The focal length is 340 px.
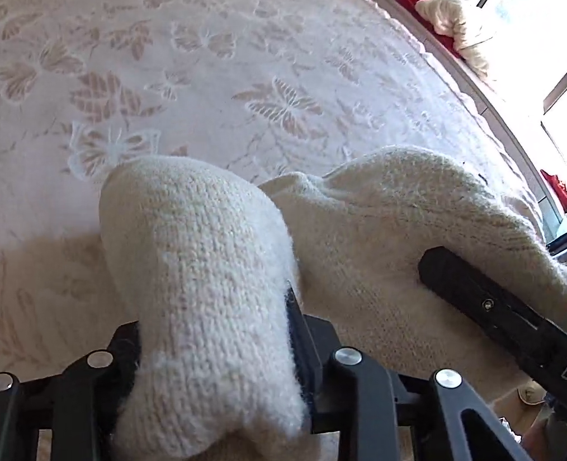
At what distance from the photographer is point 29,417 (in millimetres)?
57

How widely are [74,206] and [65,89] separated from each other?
7.79 inches

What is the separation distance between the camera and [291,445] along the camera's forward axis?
7.3 cm

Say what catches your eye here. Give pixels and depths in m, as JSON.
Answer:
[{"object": "bed", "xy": [56, 75], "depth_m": 0.368}, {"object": "cream knitted garment", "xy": [201, 287], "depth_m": 0.090}]

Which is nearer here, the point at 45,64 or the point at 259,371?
the point at 259,371

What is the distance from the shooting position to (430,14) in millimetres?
1469

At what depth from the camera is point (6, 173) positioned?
0.916 feet

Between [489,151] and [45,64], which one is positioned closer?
[45,64]

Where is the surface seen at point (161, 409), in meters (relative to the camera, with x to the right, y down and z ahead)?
(-0.025, 0.041, 0.066)

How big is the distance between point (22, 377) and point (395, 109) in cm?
73.7

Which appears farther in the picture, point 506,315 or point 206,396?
point 506,315

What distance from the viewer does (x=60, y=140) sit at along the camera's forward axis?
324 mm

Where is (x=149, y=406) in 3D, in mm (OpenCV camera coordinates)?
(-28, 41, 66)

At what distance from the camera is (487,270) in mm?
134

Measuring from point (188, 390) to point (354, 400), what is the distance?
3.7 cm

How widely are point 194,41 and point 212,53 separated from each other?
43mm

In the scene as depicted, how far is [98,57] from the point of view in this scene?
1.360ft

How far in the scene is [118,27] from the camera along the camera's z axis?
0.466 metres
